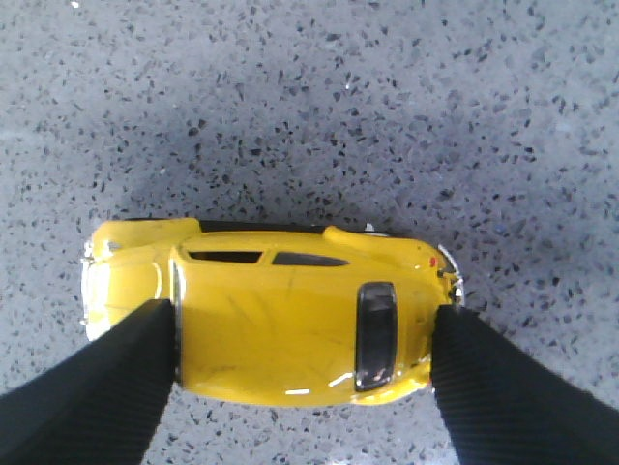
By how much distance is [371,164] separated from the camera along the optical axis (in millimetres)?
144

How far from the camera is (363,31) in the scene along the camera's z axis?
14.2 cm

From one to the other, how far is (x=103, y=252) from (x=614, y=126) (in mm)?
140

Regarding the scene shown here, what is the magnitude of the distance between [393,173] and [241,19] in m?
0.068

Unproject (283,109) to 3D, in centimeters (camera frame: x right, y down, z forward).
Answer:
(-0.7, -3.5, 14.9)

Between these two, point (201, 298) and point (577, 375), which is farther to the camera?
point (577, 375)

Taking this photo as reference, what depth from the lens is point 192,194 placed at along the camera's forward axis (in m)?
0.157

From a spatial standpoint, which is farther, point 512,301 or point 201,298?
point 512,301

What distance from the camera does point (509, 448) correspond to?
8.1 centimetres

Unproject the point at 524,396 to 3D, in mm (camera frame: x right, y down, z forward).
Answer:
(35, 28, 77)

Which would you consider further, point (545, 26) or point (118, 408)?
point (545, 26)

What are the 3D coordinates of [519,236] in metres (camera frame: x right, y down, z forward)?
(0.060, 0.004, 0.136)

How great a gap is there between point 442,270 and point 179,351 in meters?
0.067

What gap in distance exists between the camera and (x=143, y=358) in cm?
9.5

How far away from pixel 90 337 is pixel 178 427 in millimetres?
56

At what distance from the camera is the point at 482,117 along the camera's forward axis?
0.136 metres

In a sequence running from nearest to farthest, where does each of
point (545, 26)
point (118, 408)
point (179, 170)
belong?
point (118, 408) < point (545, 26) < point (179, 170)

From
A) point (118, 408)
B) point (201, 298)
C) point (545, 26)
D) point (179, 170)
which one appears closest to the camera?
point (118, 408)

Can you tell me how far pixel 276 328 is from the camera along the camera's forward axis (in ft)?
0.348

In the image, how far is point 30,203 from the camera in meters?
0.171

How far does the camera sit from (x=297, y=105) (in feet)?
0.485

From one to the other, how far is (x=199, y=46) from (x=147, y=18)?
2.1 cm
